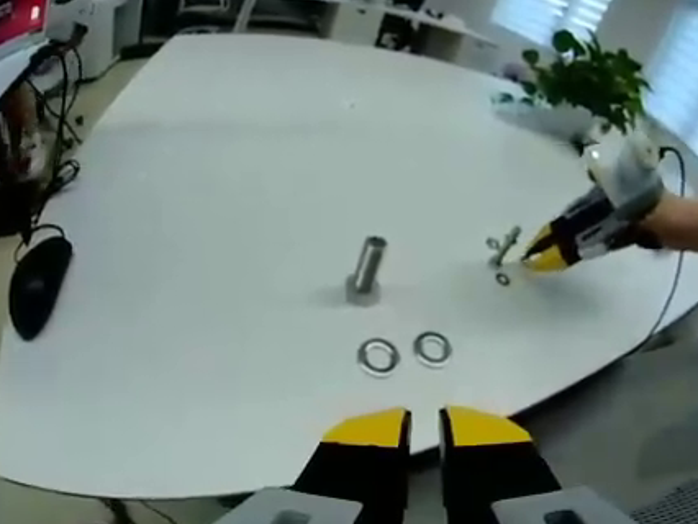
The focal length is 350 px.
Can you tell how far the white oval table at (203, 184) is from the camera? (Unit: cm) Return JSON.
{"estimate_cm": 39.8}
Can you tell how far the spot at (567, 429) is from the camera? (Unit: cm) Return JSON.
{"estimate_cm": 25.1}
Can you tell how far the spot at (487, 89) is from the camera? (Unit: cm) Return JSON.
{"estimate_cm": 102.5}
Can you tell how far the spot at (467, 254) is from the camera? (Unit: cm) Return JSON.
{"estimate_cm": 40.0}
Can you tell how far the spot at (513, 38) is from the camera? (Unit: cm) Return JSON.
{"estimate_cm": 316.3}
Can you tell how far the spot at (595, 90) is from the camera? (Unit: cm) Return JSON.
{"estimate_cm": 70.0}
